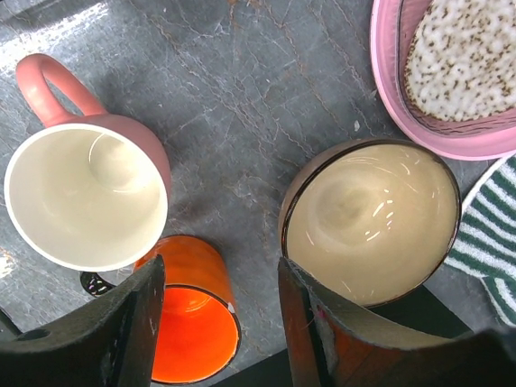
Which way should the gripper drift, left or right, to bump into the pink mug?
Left

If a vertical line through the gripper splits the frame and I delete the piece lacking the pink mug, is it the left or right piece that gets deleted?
Right

